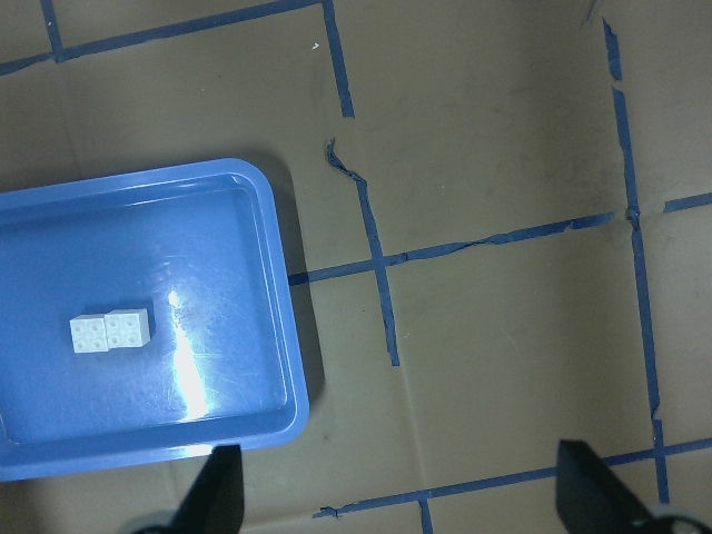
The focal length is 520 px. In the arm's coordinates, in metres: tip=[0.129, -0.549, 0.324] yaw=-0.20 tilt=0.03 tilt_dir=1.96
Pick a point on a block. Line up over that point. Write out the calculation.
Block: at (87, 327)
Spot straight below the gripper: (377, 297)
Gap right in the image ~ -0.267 m
Gap up in the image ~ -0.018 m
Image right, in the arm's axes = (cos(yaw), sin(yaw)) = (cos(-0.20), sin(-0.20)) = (0.980, -0.199)
Image up, in the arm's axes = (-sin(yaw), cos(yaw)) = (0.199, 0.980)
Move = gap right * image right + gap up * image up = -0.267 * (0.980, -0.199) + (-0.018) * (0.199, 0.980) = (-0.265, 0.035) m
Goal = tip + move = (0.129, -0.549) + (-0.265, 0.035) = (-0.136, -0.514) m
Distance to move = sqrt((-0.265)**2 + 0.035**2) = 0.267 m
Lined up to begin with (within 0.02 m)? 0.267 >= 0.02, so no
